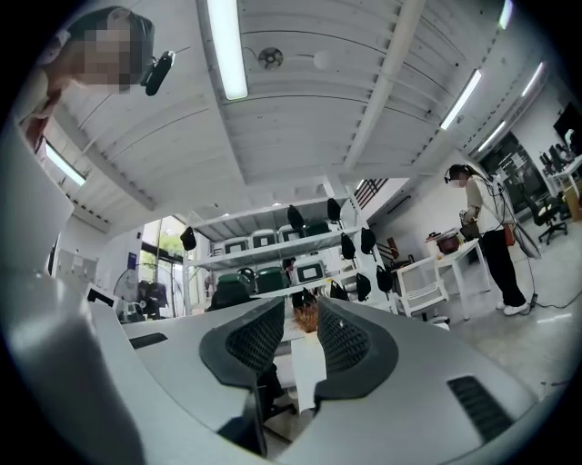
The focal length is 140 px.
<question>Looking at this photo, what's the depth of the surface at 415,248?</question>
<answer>148.9 in</answer>
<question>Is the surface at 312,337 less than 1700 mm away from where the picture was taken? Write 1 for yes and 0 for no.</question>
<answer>1</answer>
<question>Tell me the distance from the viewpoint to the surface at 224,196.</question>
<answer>85.5 in</answer>
